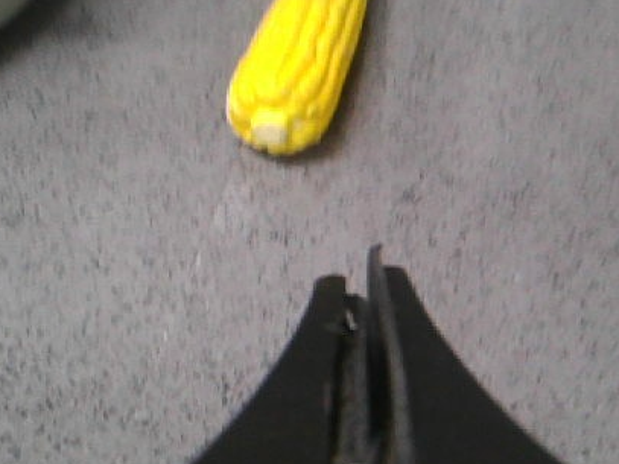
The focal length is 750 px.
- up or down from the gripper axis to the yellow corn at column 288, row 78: Down.
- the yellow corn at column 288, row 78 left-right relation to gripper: Left.
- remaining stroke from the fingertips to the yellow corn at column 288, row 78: 22.2 centimetres.
